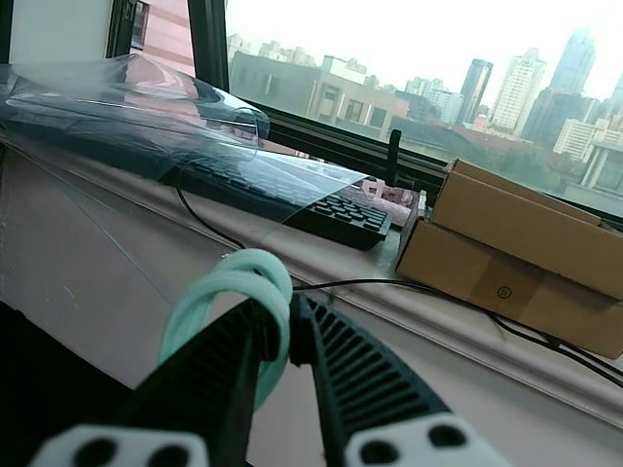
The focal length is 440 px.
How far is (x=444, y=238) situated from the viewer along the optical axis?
0.998 feet

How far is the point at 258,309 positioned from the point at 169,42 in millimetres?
606

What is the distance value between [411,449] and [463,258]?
0.812ft

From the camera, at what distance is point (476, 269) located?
0.31m

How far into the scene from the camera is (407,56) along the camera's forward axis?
566 mm

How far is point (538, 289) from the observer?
30.1cm

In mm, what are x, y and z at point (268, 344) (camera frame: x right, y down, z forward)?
(-12, 32, 122)

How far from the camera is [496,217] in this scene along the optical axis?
287mm

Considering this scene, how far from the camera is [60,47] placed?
53.0cm

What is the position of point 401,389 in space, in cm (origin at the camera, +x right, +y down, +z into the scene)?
(1.9, 3.4, 9.2)

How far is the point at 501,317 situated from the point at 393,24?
403mm

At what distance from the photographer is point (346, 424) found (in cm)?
8.3

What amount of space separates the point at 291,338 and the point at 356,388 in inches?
1.49

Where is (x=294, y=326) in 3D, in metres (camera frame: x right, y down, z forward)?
(-0.005, 0.028, 0.126)

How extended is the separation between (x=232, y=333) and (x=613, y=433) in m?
0.32

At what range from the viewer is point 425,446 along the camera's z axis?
0.08 metres

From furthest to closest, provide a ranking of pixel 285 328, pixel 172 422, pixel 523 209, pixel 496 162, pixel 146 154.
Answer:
pixel 496 162 → pixel 146 154 → pixel 523 209 → pixel 285 328 → pixel 172 422

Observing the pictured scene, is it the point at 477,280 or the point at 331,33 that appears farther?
the point at 331,33

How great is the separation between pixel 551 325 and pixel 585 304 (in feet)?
0.09

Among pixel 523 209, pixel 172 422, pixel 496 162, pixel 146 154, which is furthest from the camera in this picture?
pixel 496 162

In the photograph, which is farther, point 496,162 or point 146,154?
point 496,162

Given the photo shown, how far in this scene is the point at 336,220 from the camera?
369mm

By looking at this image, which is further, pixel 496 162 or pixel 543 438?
pixel 496 162
